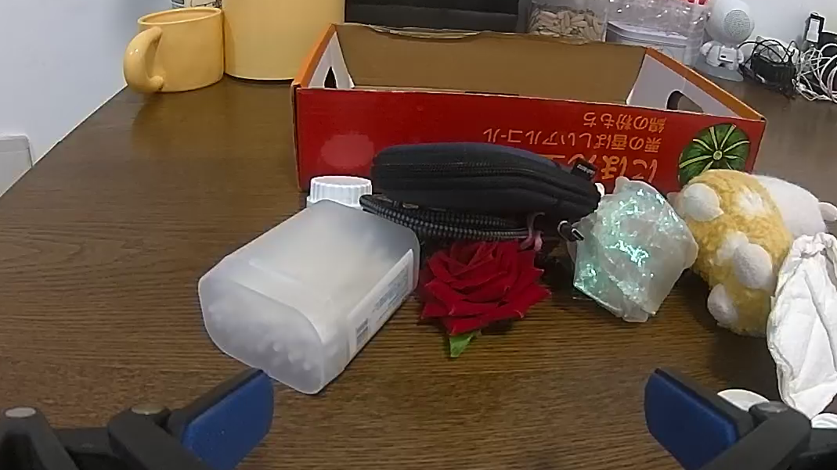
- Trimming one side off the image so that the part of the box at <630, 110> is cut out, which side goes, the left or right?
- right
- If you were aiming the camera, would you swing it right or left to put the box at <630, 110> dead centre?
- right
